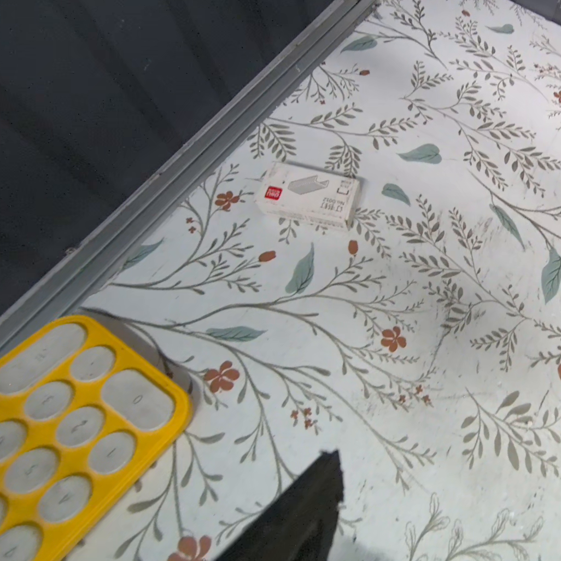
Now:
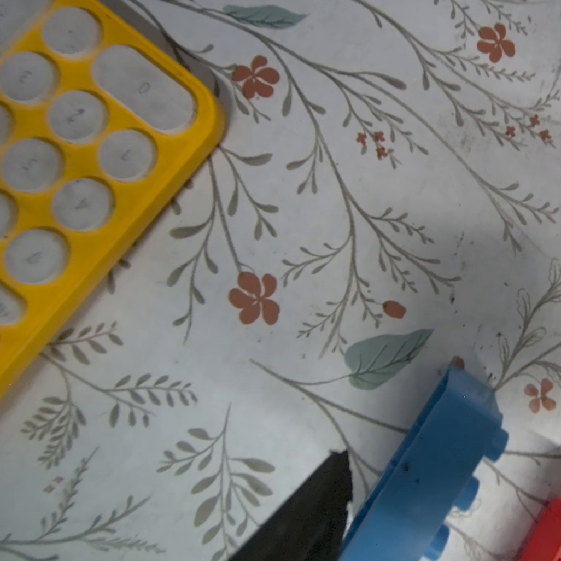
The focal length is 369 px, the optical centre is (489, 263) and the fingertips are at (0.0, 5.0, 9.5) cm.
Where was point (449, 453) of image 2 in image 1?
out of view
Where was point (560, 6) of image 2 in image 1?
[435, 313]
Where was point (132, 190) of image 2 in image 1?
[108, 481]
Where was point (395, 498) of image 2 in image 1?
out of view
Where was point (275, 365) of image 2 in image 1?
out of view
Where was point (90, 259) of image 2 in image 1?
[56, 546]
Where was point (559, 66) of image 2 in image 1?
[435, 351]
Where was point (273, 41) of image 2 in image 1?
[238, 350]
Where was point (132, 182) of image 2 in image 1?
[110, 474]
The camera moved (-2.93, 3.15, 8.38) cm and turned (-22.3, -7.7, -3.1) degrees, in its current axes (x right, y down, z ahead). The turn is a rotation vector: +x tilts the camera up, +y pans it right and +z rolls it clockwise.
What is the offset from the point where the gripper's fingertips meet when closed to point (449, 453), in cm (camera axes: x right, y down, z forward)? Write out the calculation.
Same point in image 1: out of view, so can't triangulate
Depth ≈ 10.7 cm
Right of the camera ≈ -1.2 cm
Down from the camera ≈ 5.2 cm
Offset = (right, down, depth) − fingertips = (-1.2, 5.2, 10.7) − (0.0, 5.0, 9.5) = (-1.2, 0.2, 1.2) cm
If I closed now, would that point be between the fingertips? maybe
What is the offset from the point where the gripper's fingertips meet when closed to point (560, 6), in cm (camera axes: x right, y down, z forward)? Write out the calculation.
Same point in image 1: (435, 313)
Lens distortion: small, but non-square pixels can throw off triangulation
Depth ≈ 14.5 cm
Right of the camera ≈ 2.8 cm
Down from the camera ≈ -9.4 cm
Offset = (right, down, depth) − fingertips = (2.8, -9.4, 14.5) − (0.0, 5.0, 9.5) = (2.8, -14.4, 5.0) cm
If I closed now, would that point be between the fingertips? no
